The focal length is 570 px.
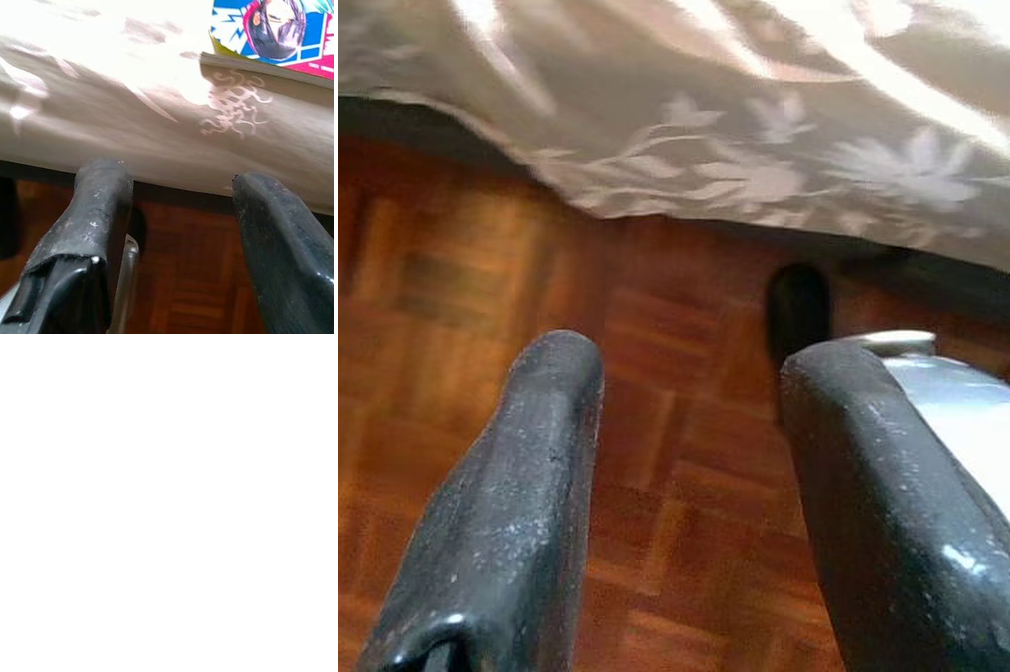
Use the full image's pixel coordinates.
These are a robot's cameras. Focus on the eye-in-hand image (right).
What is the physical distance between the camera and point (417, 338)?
69.1 cm

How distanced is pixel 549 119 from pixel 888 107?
155 millimetres

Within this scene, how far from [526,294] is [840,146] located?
19.00 inches

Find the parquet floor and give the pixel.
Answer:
(412, 309)

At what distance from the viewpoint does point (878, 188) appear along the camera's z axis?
290 millimetres

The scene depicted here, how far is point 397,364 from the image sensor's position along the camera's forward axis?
2.293 feet

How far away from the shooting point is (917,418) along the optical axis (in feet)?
0.239

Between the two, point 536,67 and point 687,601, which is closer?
point 536,67

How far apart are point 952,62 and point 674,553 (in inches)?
24.83

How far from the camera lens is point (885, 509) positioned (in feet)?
0.205

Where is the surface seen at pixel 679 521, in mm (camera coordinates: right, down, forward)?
(6, 231, 706)

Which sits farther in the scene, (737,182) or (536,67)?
(737,182)

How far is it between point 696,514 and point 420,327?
41.5 centimetres

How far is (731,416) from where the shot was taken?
69.0 cm

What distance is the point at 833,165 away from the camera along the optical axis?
0.910ft

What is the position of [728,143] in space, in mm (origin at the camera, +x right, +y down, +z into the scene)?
(26, -94, 277)

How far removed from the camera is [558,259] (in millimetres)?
663

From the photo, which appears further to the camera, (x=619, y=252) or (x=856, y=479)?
(x=619, y=252)
